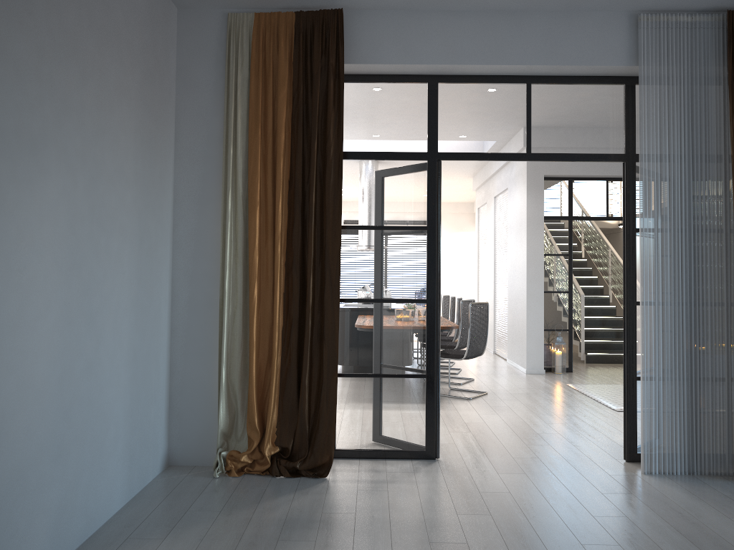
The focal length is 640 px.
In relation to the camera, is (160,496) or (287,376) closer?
(160,496)

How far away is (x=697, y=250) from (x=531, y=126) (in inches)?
54.4

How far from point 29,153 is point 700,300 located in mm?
3949

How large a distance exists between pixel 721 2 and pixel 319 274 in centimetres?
317

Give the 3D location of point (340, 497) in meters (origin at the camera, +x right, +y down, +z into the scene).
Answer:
(-0.15, 1.37, 3.63)

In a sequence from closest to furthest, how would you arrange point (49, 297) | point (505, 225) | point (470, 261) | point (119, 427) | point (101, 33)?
point (49, 297), point (101, 33), point (119, 427), point (505, 225), point (470, 261)

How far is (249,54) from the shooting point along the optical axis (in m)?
4.28

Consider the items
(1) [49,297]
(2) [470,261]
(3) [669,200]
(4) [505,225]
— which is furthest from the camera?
(2) [470,261]

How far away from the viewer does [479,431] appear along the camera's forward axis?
526cm

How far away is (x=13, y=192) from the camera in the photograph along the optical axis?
237 cm

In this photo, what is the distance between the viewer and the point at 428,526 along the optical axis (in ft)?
10.5

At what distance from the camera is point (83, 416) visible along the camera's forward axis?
2971 mm

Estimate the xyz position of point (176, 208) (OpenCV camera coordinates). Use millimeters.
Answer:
(-1280, -339, 4273)

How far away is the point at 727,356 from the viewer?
415 centimetres

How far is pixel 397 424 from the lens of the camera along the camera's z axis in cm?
443

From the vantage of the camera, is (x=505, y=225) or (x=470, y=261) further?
(x=470, y=261)

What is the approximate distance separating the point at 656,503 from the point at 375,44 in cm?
332

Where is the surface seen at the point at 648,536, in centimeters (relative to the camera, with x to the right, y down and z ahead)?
(138, 136, 312)

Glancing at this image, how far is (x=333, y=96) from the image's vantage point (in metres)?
4.17

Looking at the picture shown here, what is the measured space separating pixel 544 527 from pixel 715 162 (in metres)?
2.64

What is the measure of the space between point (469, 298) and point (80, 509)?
1459 centimetres

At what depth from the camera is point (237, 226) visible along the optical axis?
4.19 metres

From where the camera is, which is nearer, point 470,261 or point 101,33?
point 101,33
